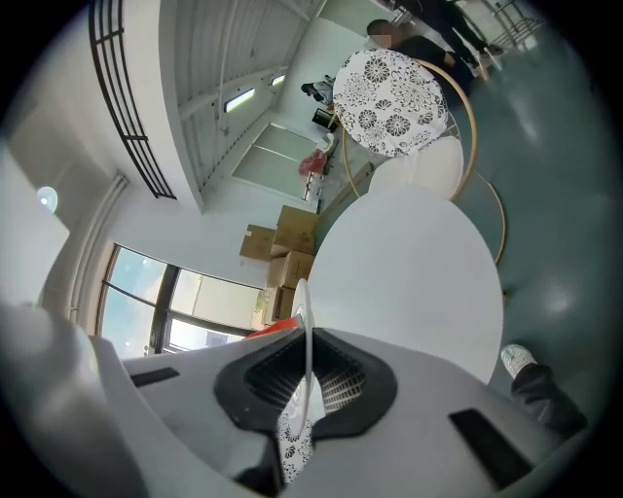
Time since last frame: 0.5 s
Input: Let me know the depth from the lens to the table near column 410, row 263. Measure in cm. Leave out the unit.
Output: 17.4
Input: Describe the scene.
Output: A fisheye view, tilted on its side, shows a large room with white walls, tall windows and a greenish floor. There are round white surfaces, one covered with a black and white floral pattern, and a stack of cardboard boxes near the windows. A few people are visible in the background, and part of the gripper fills the foreground.
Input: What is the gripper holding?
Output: A thin white object, seen edge-on
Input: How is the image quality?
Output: Slightly soft, with strong fisheye distortion and dark corners
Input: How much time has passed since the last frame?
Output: 0.5 s have passed since the last frame.
